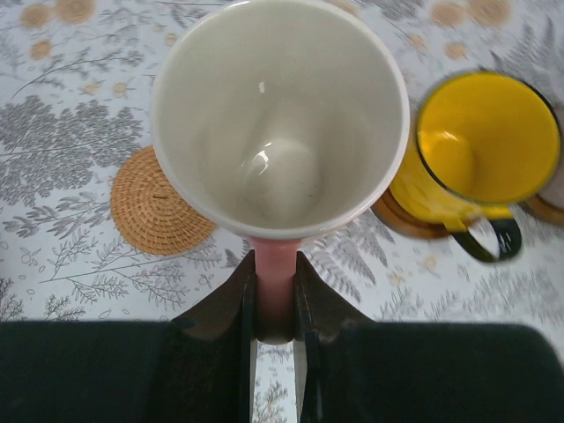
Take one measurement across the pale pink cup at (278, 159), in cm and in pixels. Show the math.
True size ≈ 7.3 cm
Endpoints: (195, 208), (404, 86)
Size in the image = √((404 - 195)² + (208 - 86)²) = 242 px
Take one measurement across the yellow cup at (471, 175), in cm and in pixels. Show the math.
True size ≈ 11.0 cm
Endpoints: (448, 229), (513, 79)
Size in the image = √((513 - 448)² + (229 - 79)²) = 163 px
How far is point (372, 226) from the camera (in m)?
0.292
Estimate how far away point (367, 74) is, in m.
0.114
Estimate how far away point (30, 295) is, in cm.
28.9
